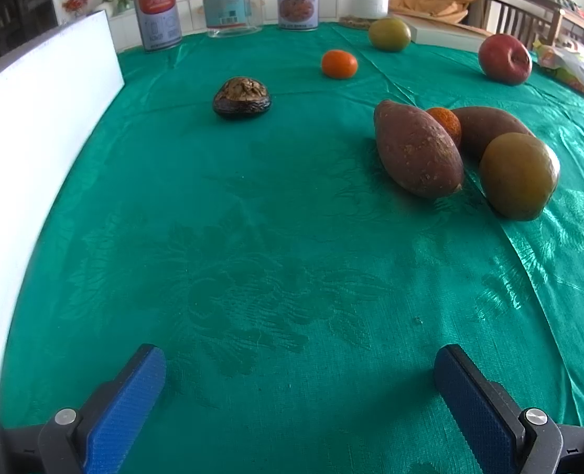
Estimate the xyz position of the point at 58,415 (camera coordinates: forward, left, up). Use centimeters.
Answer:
(6.0, 6.4, -4.7)

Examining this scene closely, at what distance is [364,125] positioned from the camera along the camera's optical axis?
0.22 metres

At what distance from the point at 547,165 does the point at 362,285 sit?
11.7cm

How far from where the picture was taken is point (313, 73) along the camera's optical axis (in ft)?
0.94

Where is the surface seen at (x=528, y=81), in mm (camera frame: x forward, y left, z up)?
(333, -336, 230)

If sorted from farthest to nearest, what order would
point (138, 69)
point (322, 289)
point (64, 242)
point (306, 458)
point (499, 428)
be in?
point (138, 69), point (64, 242), point (322, 289), point (306, 458), point (499, 428)

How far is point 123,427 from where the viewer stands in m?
0.07

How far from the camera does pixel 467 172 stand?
182 mm

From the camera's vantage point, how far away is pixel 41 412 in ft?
0.30

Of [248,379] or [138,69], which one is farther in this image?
[138,69]

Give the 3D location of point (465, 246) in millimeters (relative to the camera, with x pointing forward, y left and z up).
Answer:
(144, -85, -4)

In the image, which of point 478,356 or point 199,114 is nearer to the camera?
point 478,356

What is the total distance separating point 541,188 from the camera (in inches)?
5.01

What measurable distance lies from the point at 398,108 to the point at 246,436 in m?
0.17

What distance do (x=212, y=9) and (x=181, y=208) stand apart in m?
0.39

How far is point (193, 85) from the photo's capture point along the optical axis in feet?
0.93

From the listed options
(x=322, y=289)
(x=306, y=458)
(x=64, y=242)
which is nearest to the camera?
(x=306, y=458)

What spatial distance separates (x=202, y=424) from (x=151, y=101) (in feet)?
0.91

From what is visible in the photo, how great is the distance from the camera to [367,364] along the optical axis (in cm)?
11.0

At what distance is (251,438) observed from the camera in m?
0.09

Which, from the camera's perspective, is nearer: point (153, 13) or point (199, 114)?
point (199, 114)

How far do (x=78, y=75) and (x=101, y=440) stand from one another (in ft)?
0.91

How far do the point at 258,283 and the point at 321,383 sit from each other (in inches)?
1.96
